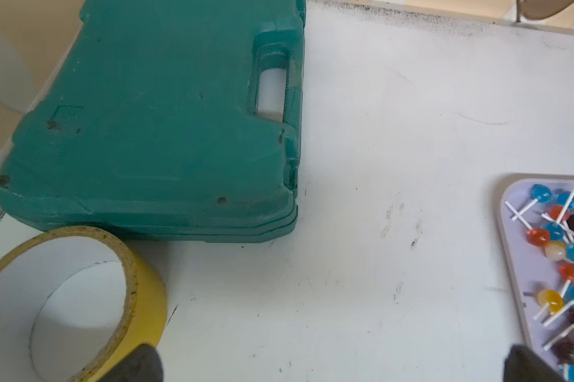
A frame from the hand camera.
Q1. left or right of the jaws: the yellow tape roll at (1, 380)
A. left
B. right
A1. A. left

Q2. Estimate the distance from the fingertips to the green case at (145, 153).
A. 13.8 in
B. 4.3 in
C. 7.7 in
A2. C. 7.7 in

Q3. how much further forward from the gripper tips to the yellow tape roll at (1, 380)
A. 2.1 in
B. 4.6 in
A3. A. 2.1 in

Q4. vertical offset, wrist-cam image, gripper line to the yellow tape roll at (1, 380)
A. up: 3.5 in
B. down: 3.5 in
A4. B. down: 3.5 in

